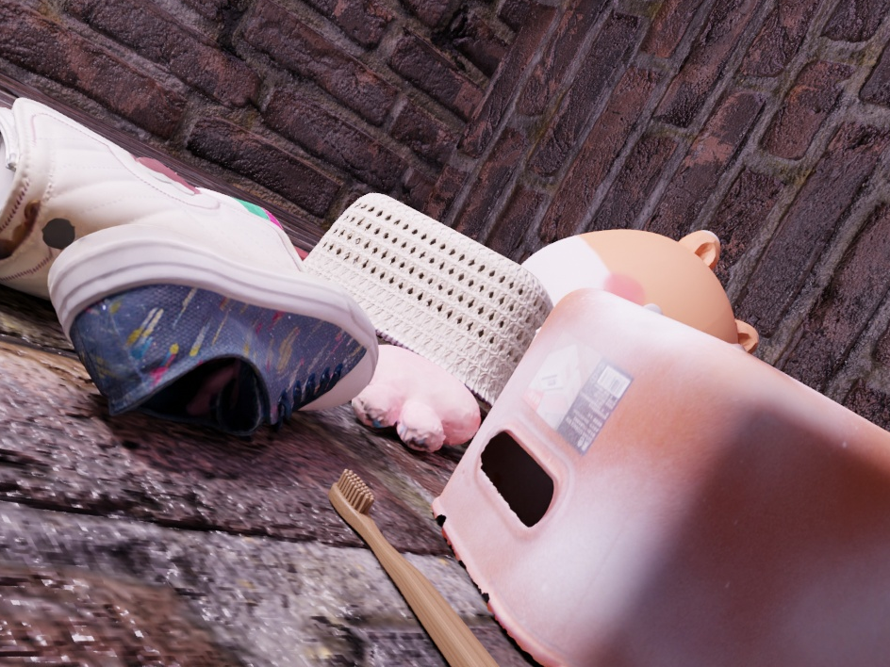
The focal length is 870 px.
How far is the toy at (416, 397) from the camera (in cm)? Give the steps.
Edge pixels: (372, 376), (478, 429)
Physical size ~ 8.6 cm
Size in pixels = sqrt((478 - 372)**2 + (429 - 376)**2) = 119 px
Distance from the camera = focal length * physical size / size in pixels = 870 * 8.6 / 119 = 62.9 cm
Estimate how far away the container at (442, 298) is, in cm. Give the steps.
Edge pixels: (331, 226), (527, 348)
Physical size ~ 21.1 cm
Size in pixels = sqrt((527 - 331)**2 + (348 - 226)**2) = 231 px
Distance from the camera = focal length * physical size / size in pixels = 870 * 21.1 / 231 = 79.5 cm
